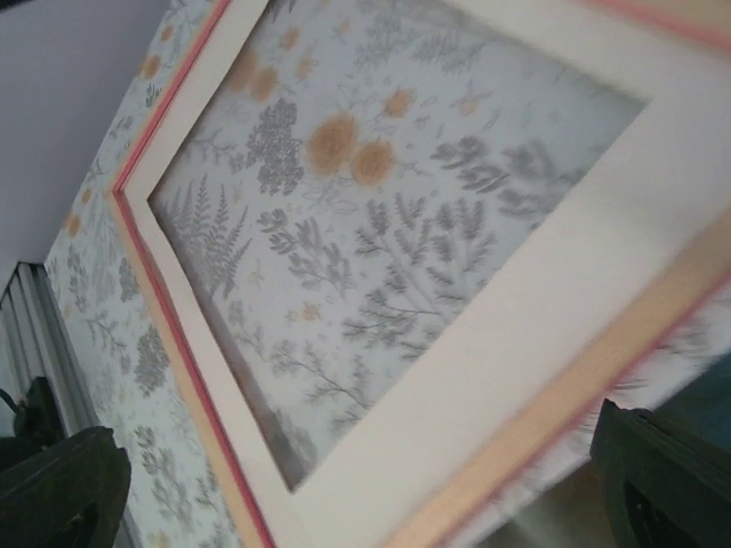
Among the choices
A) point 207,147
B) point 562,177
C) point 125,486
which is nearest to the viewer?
point 125,486

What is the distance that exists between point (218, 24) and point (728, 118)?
1.297ft

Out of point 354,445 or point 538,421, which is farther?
point 354,445

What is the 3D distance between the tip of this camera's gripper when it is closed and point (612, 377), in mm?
134

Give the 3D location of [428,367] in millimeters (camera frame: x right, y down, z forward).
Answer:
(31, 46, 244)

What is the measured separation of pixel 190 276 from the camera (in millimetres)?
390

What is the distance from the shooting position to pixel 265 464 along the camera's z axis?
11.28 inches

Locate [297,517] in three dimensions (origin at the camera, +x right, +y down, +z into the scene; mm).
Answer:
(-38, 135, 268)

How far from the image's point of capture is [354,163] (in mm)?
306

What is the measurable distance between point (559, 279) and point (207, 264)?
0.871 ft

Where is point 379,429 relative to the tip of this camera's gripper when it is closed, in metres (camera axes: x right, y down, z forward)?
(0.008, 0.046, 0.158)

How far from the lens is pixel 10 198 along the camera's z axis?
590 mm

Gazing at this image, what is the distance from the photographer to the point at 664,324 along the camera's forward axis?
0.599 ft

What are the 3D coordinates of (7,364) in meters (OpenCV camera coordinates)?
(-0.443, 0.112, 0.585)

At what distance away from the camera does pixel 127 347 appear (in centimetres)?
42.9

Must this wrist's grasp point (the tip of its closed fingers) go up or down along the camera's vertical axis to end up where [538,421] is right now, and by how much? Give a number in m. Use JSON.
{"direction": "down", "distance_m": 0.025}

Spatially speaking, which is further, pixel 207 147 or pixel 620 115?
pixel 207 147

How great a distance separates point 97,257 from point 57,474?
0.495 metres

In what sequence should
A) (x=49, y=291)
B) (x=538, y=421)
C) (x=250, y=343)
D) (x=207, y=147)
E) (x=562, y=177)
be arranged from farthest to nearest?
(x=49, y=291) → (x=207, y=147) → (x=250, y=343) → (x=562, y=177) → (x=538, y=421)

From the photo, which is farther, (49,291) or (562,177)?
(49,291)

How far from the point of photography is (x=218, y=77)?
427 mm

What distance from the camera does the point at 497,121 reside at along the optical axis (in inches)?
9.91

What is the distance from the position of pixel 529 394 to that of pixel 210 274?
255 mm

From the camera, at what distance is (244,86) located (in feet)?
1.315

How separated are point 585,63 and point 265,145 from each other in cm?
22.3

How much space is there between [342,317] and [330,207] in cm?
7.3

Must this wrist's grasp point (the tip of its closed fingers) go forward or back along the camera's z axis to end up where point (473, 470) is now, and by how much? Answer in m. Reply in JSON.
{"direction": "forward", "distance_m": 0.119}
